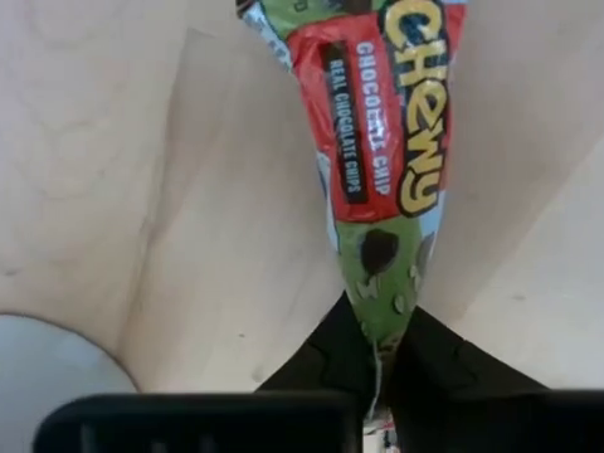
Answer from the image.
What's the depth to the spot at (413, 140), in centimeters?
6.4 cm.
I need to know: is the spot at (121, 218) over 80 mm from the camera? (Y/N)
Y.
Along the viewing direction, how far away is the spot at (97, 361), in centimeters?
13.6 cm.
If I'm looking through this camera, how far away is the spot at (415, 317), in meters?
0.083 m.
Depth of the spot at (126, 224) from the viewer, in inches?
4.5 in.
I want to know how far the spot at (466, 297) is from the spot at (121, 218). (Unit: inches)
4.0 in.
